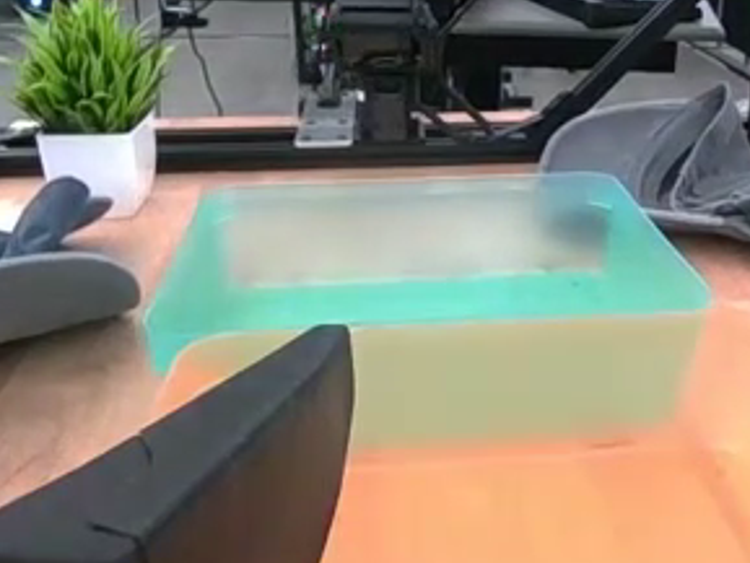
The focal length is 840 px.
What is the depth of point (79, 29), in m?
0.593
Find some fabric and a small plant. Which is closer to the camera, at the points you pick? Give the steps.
Fabric: at (670, 146), depth ≈ 69.2 cm
Small plant: at (86, 68), depth ≈ 59.3 cm
Comparison: 59.3 < 69.2
Answer: small plant
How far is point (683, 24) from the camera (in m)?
0.807
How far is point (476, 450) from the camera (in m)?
0.383
